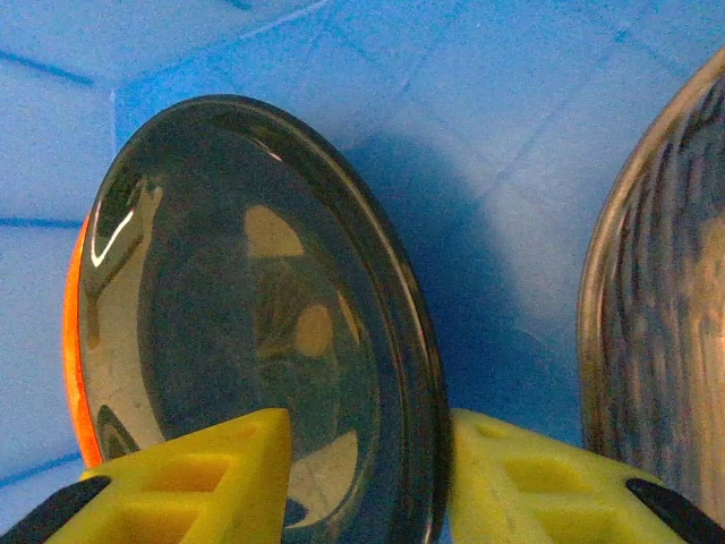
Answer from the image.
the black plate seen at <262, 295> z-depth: 0.120 metres.
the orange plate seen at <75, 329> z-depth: 0.156 metres.
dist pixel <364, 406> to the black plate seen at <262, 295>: 0.041 metres.
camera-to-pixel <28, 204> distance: 0.164 metres.
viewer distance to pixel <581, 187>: 0.095 metres.
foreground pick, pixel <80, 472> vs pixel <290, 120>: Pixel <290, 120>.
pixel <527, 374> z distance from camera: 0.103 metres.
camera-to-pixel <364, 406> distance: 0.102 metres.
